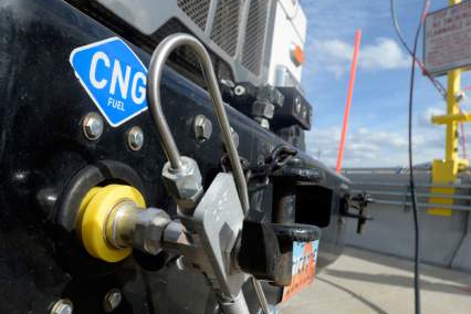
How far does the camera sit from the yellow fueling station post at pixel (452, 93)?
The depth of the yellow fueling station post at pixel (452, 93) is 342.2 centimetres.
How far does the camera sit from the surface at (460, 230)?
The depth of the surface at (460, 230) is 303.9 centimetres.
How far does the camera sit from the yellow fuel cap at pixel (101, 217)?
The depth of the yellow fuel cap at pixel (101, 217) is 63.5 centimetres.
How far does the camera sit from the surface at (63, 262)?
The depth of the surface at (63, 262) is 62.3 centimetres.
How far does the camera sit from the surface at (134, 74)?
The depth of the surface at (134, 74) is 70.5 centimetres.
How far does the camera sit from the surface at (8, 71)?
The depth of the surface at (8, 71) is 56.7 centimetres.
